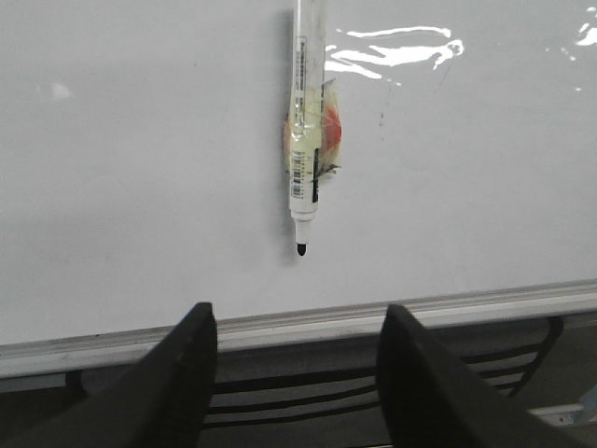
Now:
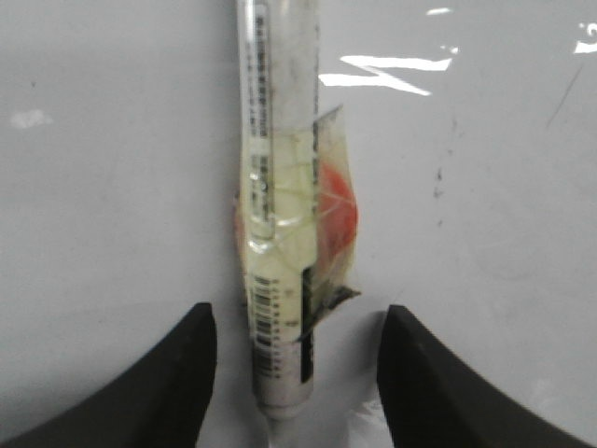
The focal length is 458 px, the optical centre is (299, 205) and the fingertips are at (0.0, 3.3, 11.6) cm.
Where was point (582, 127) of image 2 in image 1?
[452, 93]
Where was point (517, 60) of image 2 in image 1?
[420, 59]
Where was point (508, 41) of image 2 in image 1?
[416, 50]
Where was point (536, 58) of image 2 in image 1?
[430, 59]
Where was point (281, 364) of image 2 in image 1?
[304, 192]
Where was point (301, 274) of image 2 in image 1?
[314, 150]
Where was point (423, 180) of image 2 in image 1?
[373, 118]
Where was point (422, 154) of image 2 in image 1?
[373, 104]
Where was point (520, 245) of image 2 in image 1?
[422, 152]
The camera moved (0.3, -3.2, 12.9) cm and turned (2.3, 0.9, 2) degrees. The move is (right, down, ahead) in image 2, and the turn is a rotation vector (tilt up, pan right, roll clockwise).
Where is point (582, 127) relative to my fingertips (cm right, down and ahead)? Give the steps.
Same point in image 1: (452, 93)
Lens distortion: small
Without the rotation = (452, 93) rotated by (-2.3, -0.9, -2) degrees = (439, 108)
Shift in x = 439 - 582 = -143 px
Pixels from centre = 439 - 299 = 140 px
Depth = (focal length * move right - pixels from centre * move ahead) / shift = (458 * 0.3 - 140 * 12.9) / (-143) = (137.4 - 1806) / (-143) = -1668.6 / (-143) = 11.7 cm
Right of the camera = (x - centre x) * depth / focal length = (582 - 299) * 11.7 / 458 = 7.2 cm
Down from the camera = (y - centre y) * depth / focal length = (127 - 205) * 11.7 / 458 = -2.0 cm
From the fingertips = (right, down, depth) - fingertips = (7.2, -2.0, 11.7) - (0.0, 3.3, 11.6) = (7.2, -5.3, 0.1) cm
Between the fingers? no
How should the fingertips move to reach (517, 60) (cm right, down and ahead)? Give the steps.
Same point in image 1: (420, 59)
Lens distortion: small
Without the rotation = (420, 59) rotated by (-2.3, -0.9, -2) degrees = (406, 76)
Shift in x = 406 - 517 = -111 px
Pixels from centre = 406 - 299 = 107 px
Depth = (focal length * move right - pixels from centre * move ahead) / shift = (458 * 0.3 - 107 * 12.9) / (-111) = (137.4 - 1380.3) / (-111) = -1242.9 / (-111) = 11.2 cm
Right of the camera = (x - centre x) * depth / focal length = (517 - 299) * 11.2 / 458 = 5.3 cm
Down from the camera = (y - centre y) * depth / focal length = (60 - 205) * 11.2 / 458 = -3.5 cm
From the fingertips = (right, down, depth) - fingertips = (5.3, -3.5, 11.2) - (0.0, 3.3, 11.6) = (5.3, -6.8, -0.4) cm
Between the fingers? no
